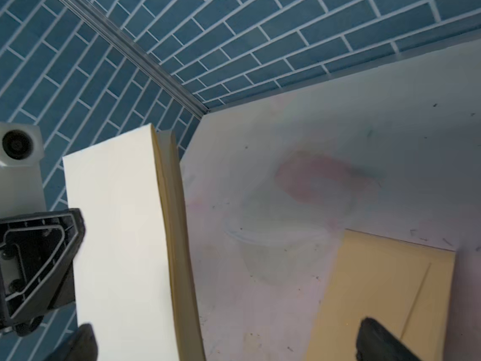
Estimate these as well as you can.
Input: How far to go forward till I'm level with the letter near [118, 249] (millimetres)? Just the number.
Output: 54
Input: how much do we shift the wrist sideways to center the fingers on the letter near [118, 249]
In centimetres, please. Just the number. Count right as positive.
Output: -5.3
